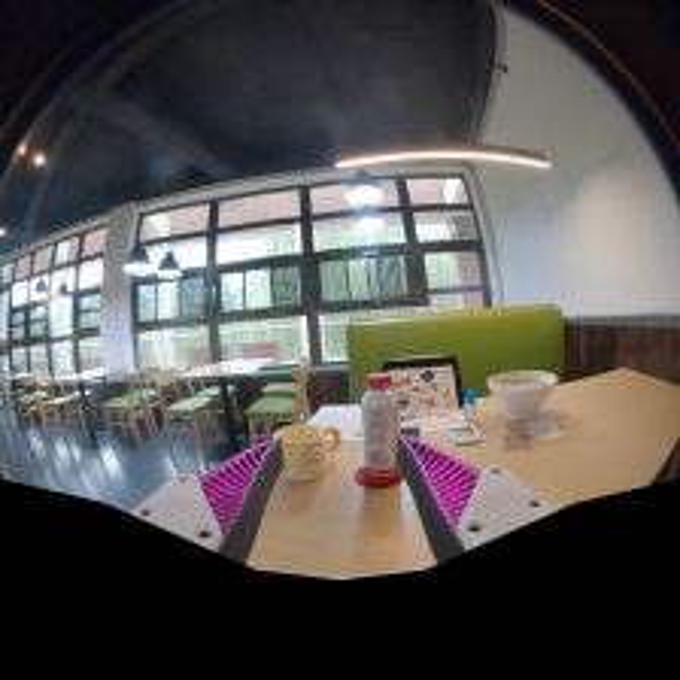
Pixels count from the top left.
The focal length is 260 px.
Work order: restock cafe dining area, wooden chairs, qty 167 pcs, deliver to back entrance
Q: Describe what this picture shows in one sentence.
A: A gripper with purple ribbed fingers faces a wooden table holding a mug, a red-capped bottle, a bowl and a sticker-covered laptop, in a dining area with green seats and large windows.
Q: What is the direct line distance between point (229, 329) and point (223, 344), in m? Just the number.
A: 0.20
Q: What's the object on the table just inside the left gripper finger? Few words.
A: A pale yellow mug
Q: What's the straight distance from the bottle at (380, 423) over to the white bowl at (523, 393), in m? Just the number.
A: 0.43
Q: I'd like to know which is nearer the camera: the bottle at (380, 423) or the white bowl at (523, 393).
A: bottle
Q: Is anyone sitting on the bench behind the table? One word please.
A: No
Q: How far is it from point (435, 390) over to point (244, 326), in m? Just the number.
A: 2.63
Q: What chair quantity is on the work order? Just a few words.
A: 167 pcs
